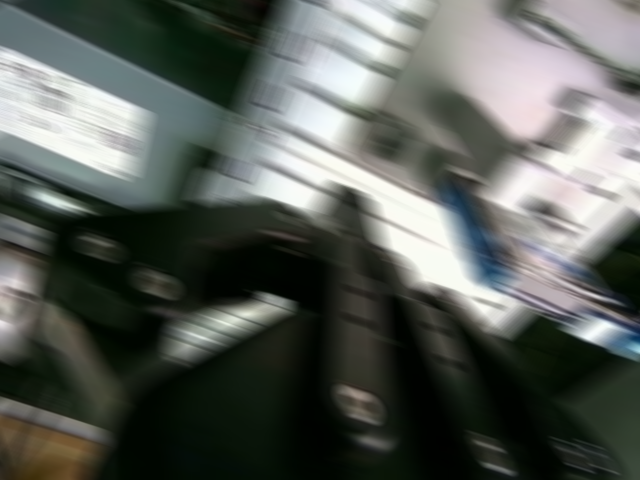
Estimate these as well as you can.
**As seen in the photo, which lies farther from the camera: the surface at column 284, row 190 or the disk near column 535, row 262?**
surface at column 284, row 190

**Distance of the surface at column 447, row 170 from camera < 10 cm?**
No.

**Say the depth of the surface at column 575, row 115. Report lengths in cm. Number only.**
31.3

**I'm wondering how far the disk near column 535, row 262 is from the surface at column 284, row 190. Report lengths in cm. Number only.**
22.8

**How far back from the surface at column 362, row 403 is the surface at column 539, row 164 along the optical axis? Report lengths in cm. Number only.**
14.7

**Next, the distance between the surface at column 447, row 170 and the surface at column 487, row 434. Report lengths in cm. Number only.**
28.3

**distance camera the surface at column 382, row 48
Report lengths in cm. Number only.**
31.2

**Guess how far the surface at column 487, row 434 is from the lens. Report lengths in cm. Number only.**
7.0

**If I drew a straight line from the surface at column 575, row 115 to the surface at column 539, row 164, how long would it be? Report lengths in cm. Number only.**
14.5

